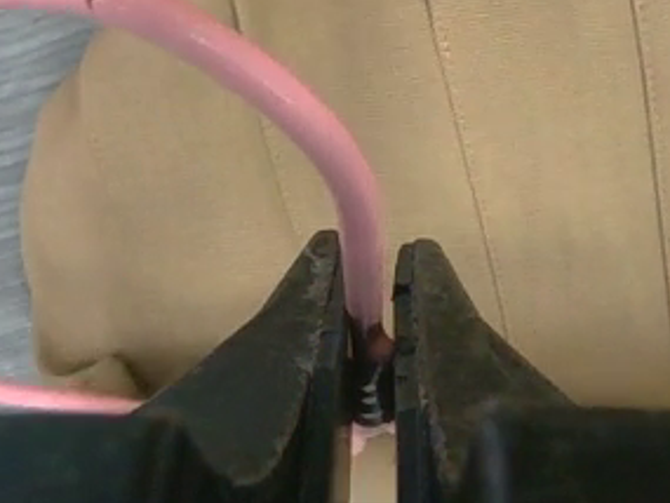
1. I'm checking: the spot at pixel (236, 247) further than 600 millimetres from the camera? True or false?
False
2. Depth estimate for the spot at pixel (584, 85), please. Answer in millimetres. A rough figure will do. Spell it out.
Two hundred forty-five millimetres
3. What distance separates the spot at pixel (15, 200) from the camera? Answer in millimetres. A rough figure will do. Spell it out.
Two hundred ninety-one millimetres
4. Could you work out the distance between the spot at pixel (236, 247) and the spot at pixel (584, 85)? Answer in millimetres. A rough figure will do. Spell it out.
Ninety-eight millimetres
